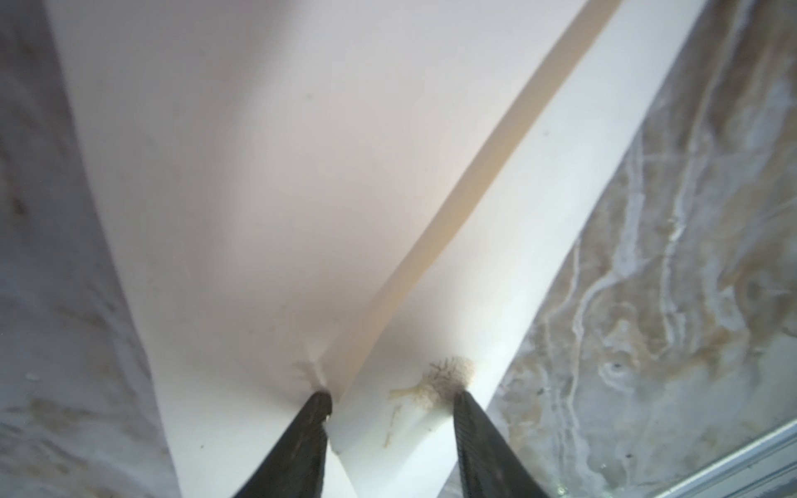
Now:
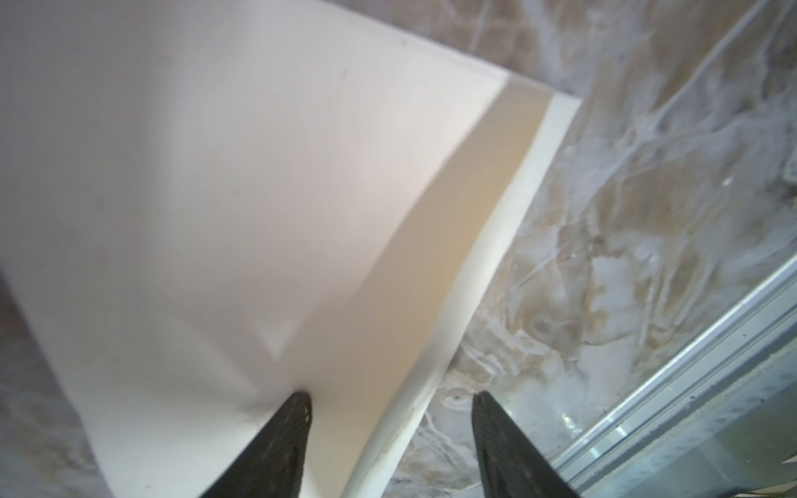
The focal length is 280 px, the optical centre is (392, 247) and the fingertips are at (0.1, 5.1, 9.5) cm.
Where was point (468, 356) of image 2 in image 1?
[659, 307]
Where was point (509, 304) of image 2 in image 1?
[739, 244]
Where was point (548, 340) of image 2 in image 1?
[749, 312]
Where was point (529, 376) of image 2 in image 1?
[702, 359]
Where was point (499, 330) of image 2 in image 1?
[709, 281]
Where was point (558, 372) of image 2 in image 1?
[733, 364]
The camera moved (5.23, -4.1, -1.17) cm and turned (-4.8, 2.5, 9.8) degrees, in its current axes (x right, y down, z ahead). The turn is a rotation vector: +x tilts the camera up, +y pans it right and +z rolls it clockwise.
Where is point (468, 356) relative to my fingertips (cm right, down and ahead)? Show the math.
Same point in image 1: (659, 307)
Lens distortion: small
Corrected for the turn = (659, 307) rotated by (4.8, -2.5, -9.8) degrees = (639, 238)
Shift in x = 639 − 468 = 171 px
Pixels from centre = 639 − 392 = 247 px
Depth = (focal length × move right − pixels from centre × move ahead) ÷ shift = (280 × 5.23 − 247 × (-1.17)) ÷ 171 = (1464.4 − (-288.99)) ÷ 171 = 1753.39 ÷ 171 = 10.3 cm
Right of the camera ≈ 2.8 cm
Down from the camera ≈ 3.7 cm
Offset = (right, down, depth) − fingertips = (2.8, 3.7, 10.3) − (0.1, 5.1, 9.5) = (2.7, -1.4, 0.8) cm
Between the fingers? maybe
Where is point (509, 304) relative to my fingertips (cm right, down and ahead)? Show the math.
Same point in image 1: (739, 244)
Lens distortion: small
Corrected for the turn = (739, 244) rotated by (4.8, -2.5, -9.8) degrees = (707, 165)
Shift in x = 707 − 509 = 198 px
Pixels from centre = 707 − 392 = 315 px
Depth = (focal length × move right − pixels from centre × move ahead) ÷ shift = (280 × 5.23 − 315 × (-1.17)) ÷ 198 = (1464.4 − (-368.55)) ÷ 198 = 1832.95 ÷ 198 = 9.3 cm
Right of the camera = (x − centre x) × depth ÷ focal length = (509 − 392) × 9.3 ÷ 280 = 3.9 cm
Down from the camera = (y − centre y) × depth ÷ focal length = (304 − 247) × 9.3 ÷ 280 = 1.9 cm
Offset = (right, down, depth) − fingertips = (3.9, 1.9, 9.3) − (0.1, 5.1, 9.5) = (3.8, -3.2, -0.2) cm
Between the fingers? no
